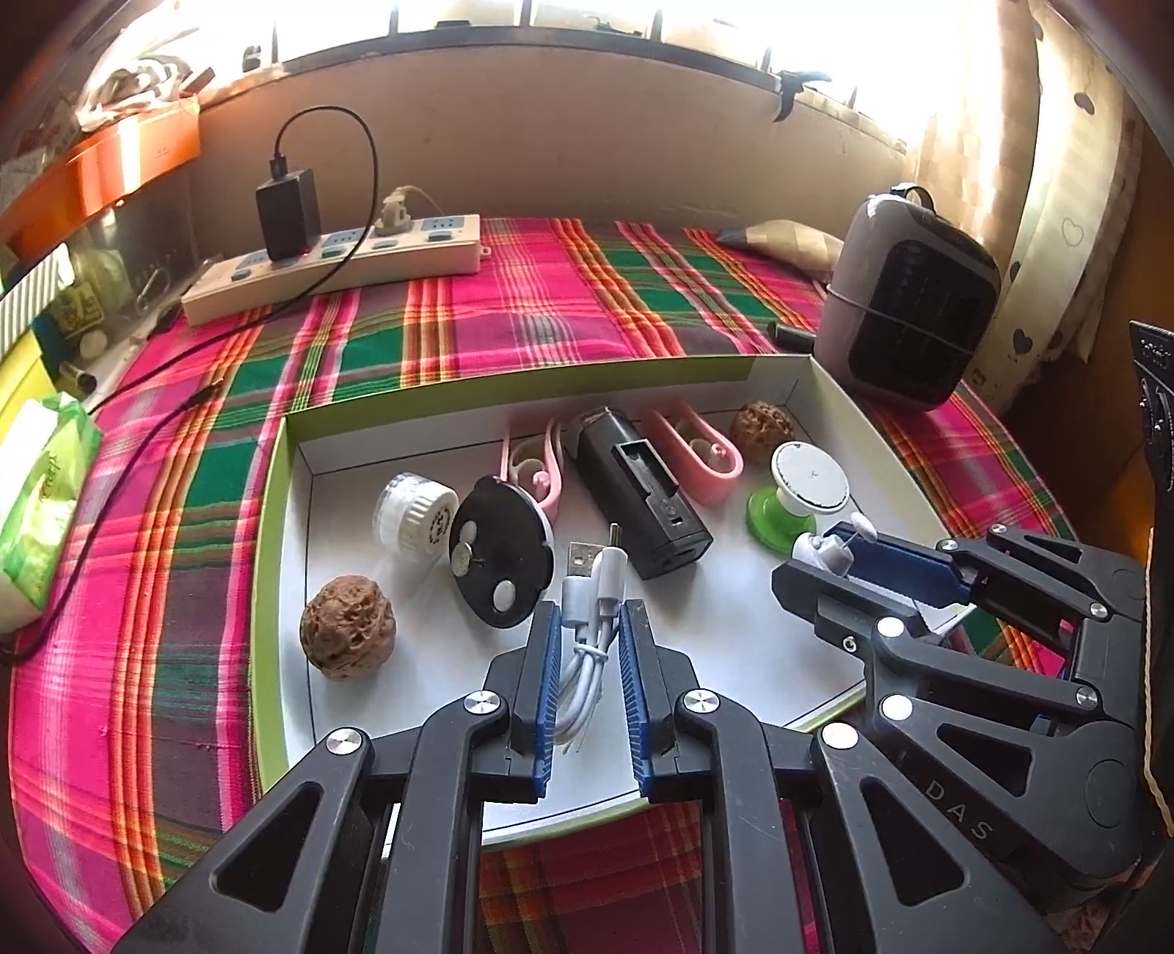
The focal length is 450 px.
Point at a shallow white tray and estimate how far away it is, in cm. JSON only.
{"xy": [837, 410], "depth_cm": 19.2}
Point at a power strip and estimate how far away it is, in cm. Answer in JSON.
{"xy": [330, 261], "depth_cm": 25.1}
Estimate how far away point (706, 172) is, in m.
0.42
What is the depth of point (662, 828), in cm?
10.5
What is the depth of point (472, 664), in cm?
13.0
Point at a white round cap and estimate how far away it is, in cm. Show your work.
Location: (414, 505)
Edges: (404, 559), (425, 477)
Size in pixels = sqrt((425 - 404)**2 + (559 - 477)**2) = 85 px
True size ~ 2.7 cm
Distance = focal length * true size / size in pixels = 450 * 2.7 / 85 = 14.3 cm
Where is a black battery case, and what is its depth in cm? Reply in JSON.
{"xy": [642, 495], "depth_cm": 15.1}
